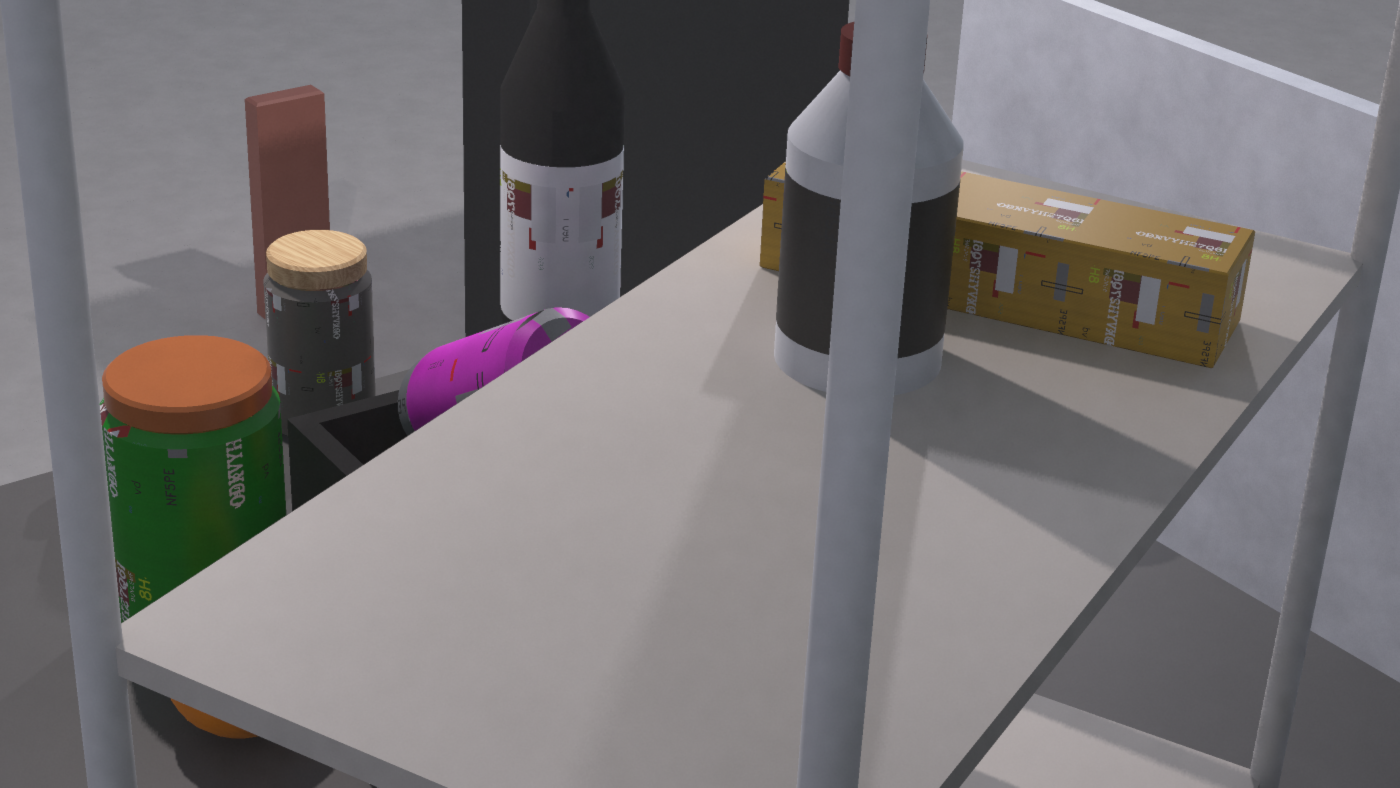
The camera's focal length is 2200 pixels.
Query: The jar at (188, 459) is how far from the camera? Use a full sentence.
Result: Along the camera's viewing axis, the jar at (188, 459) is 105 cm out.
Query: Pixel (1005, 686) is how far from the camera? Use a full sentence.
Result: Along the camera's viewing axis, pixel (1005, 686) is 64 cm out.
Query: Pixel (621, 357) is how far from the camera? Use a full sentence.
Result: Along the camera's viewing axis, pixel (621, 357) is 81 cm out.
